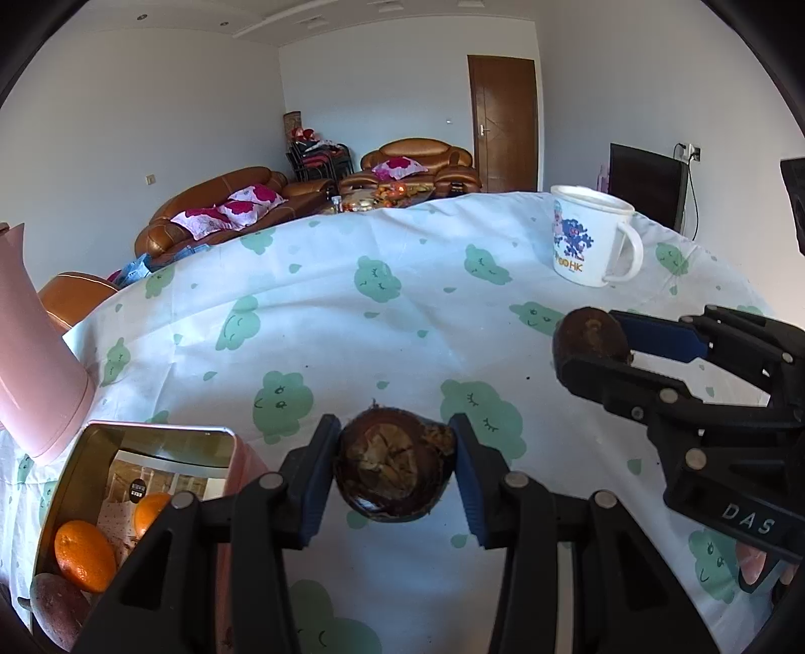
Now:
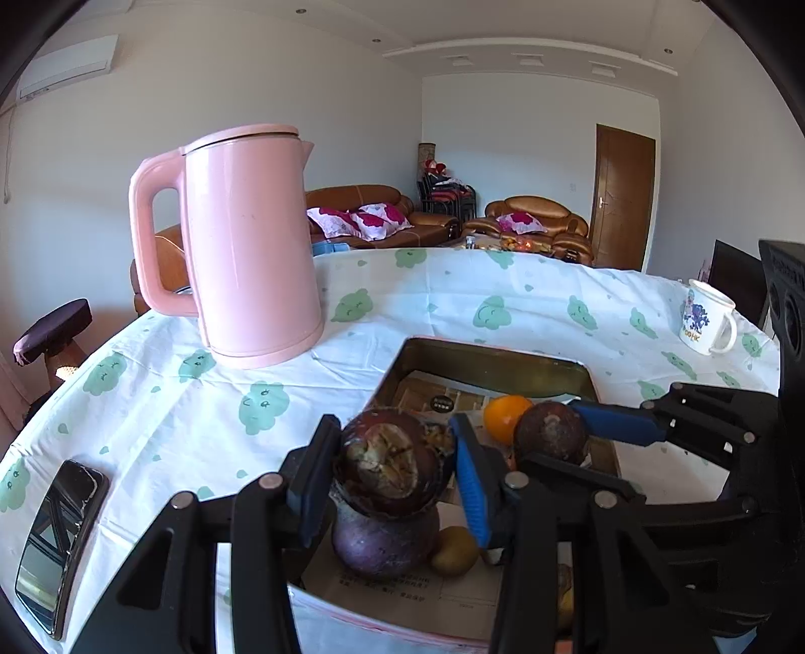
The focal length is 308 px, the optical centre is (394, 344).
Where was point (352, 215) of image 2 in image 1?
[220, 208]
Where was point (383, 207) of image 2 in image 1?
[251, 189]
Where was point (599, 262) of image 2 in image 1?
[490, 189]
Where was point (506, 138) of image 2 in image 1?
[372, 87]
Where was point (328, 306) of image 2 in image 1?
[100, 367]
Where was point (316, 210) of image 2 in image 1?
[182, 214]
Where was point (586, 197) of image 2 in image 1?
[466, 128]
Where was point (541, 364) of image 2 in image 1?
[191, 439]
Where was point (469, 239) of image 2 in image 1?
[336, 200]
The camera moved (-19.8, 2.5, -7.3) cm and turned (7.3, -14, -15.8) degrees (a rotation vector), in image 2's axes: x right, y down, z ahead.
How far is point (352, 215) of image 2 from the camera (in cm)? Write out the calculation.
Match in image 1: (220, 208)
Lens distortion: too large to triangulate
Estimated depth: about 254.4 cm
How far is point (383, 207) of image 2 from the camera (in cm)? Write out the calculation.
Match in image 1: (251, 189)
Lens distortion: too large to triangulate
Estimated depth: about 293.0 cm
